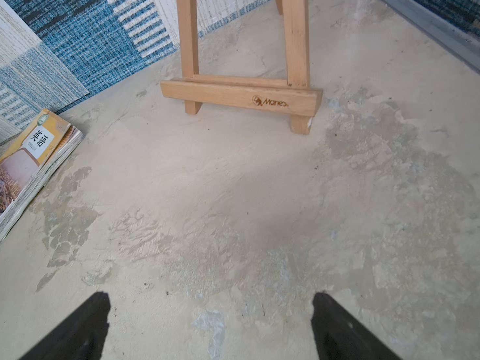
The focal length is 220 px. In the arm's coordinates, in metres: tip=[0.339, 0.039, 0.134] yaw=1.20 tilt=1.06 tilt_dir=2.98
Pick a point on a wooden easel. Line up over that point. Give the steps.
Wooden easel: pixel (239, 92)
Spot straight below the gripper: (259, 320)
Offset right in the picture ≈ 0.012 m (measured in the arm's xy plane; from this camera angle, the point appears left of the landing spot)
Offset up in the picture ≈ 0.191 m
Picture right, in the arm's axes = (cos(yaw), sin(yaw)) = (cos(1.20), sin(1.20)) = (0.362, 0.932)
Picture up, in the arm's axes = (-sin(yaw), cos(yaw)) = (-0.932, 0.362)
Move = offset right × picture right + offset up × picture up = 0.012 × (0.362, 0.932) + 0.191 × (-0.932, 0.362) = (-0.174, 0.080) m
Goal = tip + move = (0.339, 0.039) + (-0.174, 0.080) = (0.165, 0.119) m
Length of the move = √((-0.174)² + 0.080²) = 0.192 m
Lined up to begin with (within 0.02 m)? 0.192 ≥ 0.02, so no
